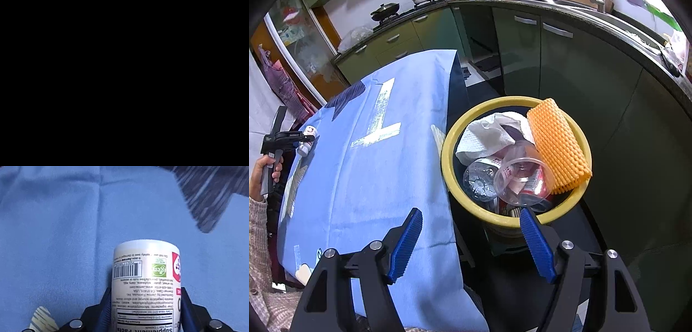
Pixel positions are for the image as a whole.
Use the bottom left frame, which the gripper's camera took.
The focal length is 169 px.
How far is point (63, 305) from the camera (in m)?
0.136
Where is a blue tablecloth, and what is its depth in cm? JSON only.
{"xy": [51, 236], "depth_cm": 15.6}
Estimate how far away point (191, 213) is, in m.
0.175
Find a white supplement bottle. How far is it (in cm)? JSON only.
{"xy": [145, 291], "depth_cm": 9.2}
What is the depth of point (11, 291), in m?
0.133
